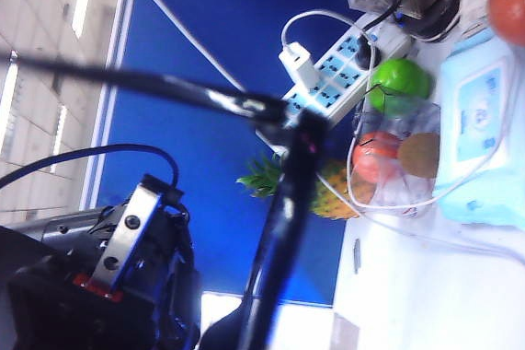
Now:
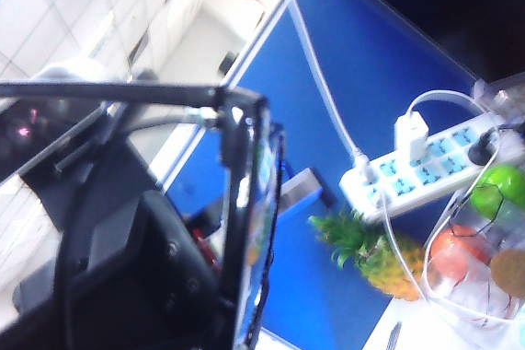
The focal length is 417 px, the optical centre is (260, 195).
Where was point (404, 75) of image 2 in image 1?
[276, 11]
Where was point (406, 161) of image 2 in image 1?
[305, 92]
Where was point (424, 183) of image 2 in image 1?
[327, 107]
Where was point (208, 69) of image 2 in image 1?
hidden
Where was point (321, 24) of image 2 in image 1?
out of view
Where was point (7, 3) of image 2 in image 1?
out of view
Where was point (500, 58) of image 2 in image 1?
out of view
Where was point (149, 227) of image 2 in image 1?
moved
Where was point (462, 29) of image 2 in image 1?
out of view
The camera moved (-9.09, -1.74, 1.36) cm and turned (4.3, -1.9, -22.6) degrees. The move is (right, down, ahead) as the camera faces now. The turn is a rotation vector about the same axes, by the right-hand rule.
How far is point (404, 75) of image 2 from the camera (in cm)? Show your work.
Same point in image 1: (276, 11)
Lens distortion: small
Corrected for the turn = (276, 11) rotated by (-4.3, 1.9, 22.6) degrees = (351, 68)
Parallax in x = 351 − 404 = -53 px
Pixels from centre = 351 − 260 = 91 px
Depth = (focal length × move right − pixels from centre × move ahead) / parallax = (417 × (-9.09) − 91 × 1.36) / (-53) = (-3790.53 − 123.76) / (-53) = -3914.29 / (-53) = 73.9 cm
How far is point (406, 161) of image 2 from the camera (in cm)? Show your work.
Same point in image 1: (305, 92)
Lens distortion: small
Corrected for the turn = (305, 92) rotated by (-4.3, 1.9, 22.6) degrees = (348, 151)
Parallax in x = 348 − 406 = -58 px
Pixels from centre = 348 − 260 = 88 px
Depth = (focal length × move right − pixels from centre × move ahead) / parallax = (417 × (-9.09) − 88 × 1.36) / (-58) = (-3790.53 − 119.68) / (-58) = -3910.21 / (-58) = 67.4 cm
